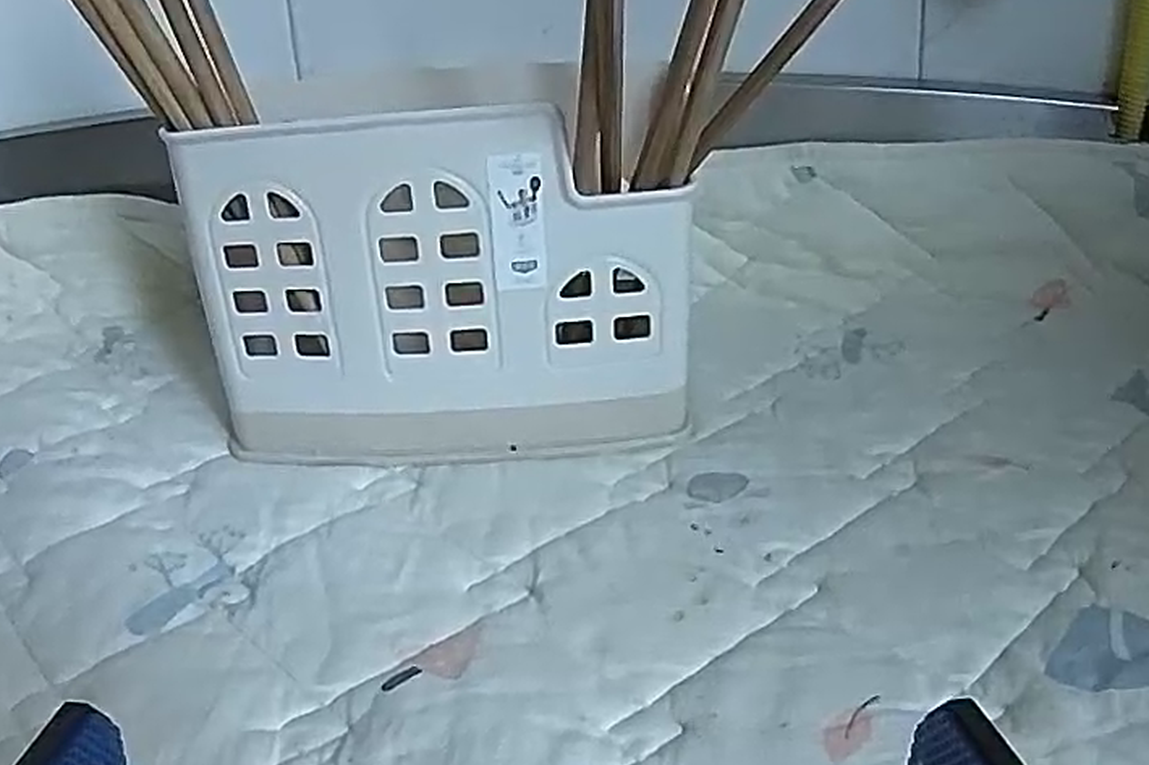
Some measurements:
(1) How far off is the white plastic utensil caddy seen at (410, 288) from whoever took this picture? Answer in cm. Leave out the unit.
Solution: 36.4
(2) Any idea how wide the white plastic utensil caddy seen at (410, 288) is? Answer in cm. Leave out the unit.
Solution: 18.7
